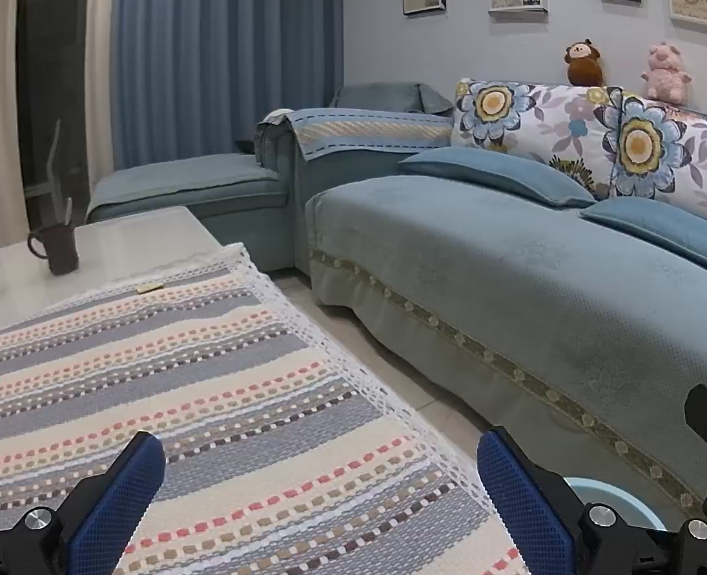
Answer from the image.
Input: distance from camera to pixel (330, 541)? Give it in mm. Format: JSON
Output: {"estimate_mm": 206}
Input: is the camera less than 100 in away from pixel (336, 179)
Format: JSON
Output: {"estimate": true}
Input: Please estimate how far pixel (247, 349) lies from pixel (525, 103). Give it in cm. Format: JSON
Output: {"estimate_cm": 126.2}
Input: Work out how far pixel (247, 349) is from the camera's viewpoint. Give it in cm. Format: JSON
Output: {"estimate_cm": 40.3}
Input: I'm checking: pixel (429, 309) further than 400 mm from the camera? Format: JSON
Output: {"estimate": true}
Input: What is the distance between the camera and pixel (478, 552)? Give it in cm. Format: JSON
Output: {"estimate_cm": 19.7}
